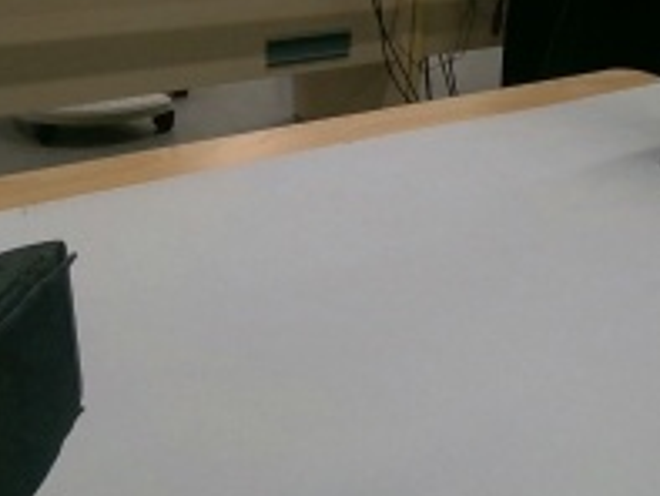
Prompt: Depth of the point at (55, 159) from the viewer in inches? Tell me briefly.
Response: The scene depth at the point at (55, 159) is 75.7 in.

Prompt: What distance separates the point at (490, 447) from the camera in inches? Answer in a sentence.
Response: Seen from the camera, the point at (490, 447) lies at a depth of 9.7 in.

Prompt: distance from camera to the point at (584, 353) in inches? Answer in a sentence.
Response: Looking through the camera, the point at (584, 353) is about 11.5 in away.

